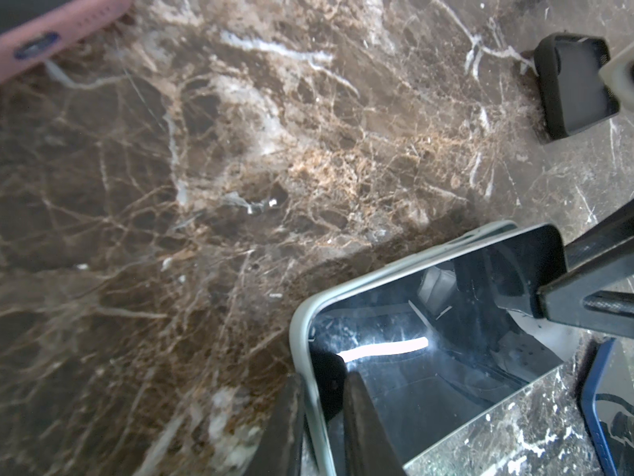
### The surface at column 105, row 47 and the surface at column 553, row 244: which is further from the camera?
That's the surface at column 553, row 244.

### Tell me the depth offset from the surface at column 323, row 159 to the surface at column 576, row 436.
Estimated 8.2 cm.

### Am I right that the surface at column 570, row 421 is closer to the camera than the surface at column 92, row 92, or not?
No.

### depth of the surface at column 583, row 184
The depth is 23.3 cm.

